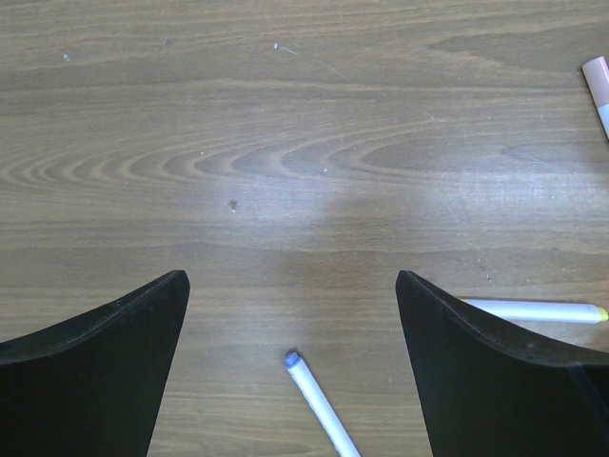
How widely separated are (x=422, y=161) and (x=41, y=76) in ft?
0.942

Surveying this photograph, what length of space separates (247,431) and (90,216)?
200 millimetres

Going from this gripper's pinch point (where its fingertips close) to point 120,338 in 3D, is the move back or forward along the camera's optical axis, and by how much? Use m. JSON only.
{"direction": "back", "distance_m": 0.051}

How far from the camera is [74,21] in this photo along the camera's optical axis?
0.271 meters

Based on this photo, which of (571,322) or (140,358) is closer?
(140,358)

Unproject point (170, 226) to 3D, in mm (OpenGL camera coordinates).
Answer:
(-100, 5, -274)

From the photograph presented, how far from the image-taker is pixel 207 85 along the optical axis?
267 millimetres

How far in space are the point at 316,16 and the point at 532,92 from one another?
158 millimetres

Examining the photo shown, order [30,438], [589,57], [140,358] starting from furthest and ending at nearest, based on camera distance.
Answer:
[589,57] > [140,358] > [30,438]

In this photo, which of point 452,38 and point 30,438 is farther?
point 452,38

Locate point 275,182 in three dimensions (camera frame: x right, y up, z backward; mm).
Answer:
(-23, 36, -267)

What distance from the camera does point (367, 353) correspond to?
26.9cm

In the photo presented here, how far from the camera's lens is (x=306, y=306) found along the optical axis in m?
0.270

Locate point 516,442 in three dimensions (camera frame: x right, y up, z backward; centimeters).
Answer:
(3.9, -3.9, -6.8)

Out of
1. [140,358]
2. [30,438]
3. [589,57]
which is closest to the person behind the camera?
[30,438]

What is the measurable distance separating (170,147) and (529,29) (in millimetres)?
262

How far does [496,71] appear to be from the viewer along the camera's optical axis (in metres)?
0.253

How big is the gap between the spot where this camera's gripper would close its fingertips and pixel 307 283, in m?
0.122

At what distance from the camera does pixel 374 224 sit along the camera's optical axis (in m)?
0.264

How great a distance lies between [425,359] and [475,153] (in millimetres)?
187

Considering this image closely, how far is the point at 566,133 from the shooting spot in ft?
0.825

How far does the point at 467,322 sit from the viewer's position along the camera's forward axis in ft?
0.303

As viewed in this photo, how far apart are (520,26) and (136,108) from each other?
27.5cm

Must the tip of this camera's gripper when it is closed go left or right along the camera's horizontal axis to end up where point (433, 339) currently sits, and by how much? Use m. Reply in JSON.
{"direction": "right", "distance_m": 0.043}

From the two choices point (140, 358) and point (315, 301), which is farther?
point (315, 301)

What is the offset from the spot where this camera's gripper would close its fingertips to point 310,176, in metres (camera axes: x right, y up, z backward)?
(0.009, 0.059, -0.116)

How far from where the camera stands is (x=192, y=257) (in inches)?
10.80
